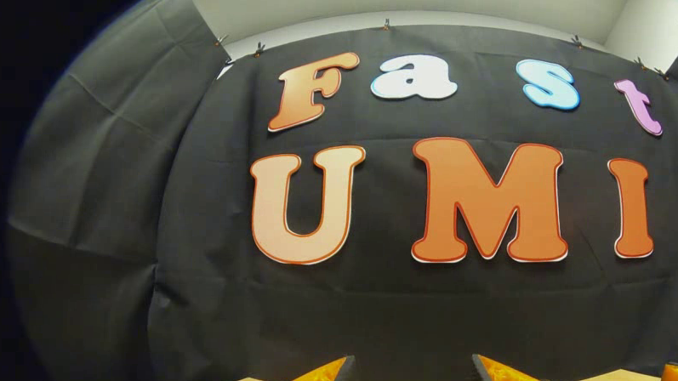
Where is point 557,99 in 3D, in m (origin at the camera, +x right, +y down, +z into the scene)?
(0.588, -0.348, 0.565)

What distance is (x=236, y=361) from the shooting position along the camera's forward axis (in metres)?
0.583

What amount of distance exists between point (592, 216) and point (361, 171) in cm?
59.1

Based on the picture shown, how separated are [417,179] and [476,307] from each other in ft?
1.170

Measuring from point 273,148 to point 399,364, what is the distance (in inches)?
27.52

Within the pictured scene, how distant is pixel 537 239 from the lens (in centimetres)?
47.6

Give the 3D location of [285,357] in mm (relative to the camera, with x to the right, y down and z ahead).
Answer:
(-165, 454, 556)

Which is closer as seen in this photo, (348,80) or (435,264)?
(435,264)

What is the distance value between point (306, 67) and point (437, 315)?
0.902m

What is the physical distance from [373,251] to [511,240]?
313 millimetres

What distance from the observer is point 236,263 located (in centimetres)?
66.3

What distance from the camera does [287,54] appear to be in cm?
88.2

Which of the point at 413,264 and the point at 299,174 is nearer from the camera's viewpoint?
the point at 413,264

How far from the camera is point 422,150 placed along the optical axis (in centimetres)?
61.3

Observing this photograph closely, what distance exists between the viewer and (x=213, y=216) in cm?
69.8

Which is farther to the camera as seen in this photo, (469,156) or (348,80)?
(348,80)

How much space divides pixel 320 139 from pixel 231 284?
478 mm

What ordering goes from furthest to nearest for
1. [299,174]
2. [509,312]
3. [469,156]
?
[299,174] > [469,156] > [509,312]

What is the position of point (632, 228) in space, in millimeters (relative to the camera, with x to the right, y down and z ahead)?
(744, 60, 388)

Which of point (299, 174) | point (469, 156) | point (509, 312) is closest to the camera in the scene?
point (509, 312)

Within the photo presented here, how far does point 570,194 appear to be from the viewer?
0.479 m

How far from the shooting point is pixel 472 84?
66.1cm

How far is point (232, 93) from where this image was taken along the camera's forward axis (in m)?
0.845
